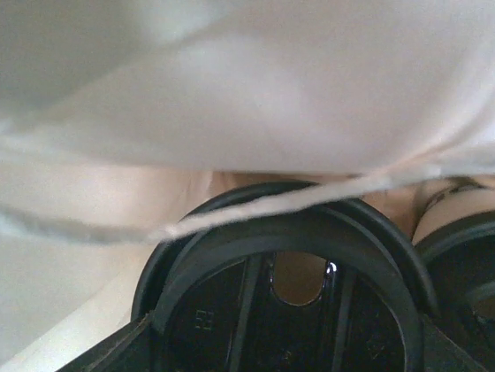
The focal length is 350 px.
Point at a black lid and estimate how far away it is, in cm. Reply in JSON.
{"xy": [239, 353], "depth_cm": 8.6}
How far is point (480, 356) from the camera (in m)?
0.07
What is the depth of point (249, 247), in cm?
8.0
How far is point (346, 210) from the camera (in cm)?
9.6
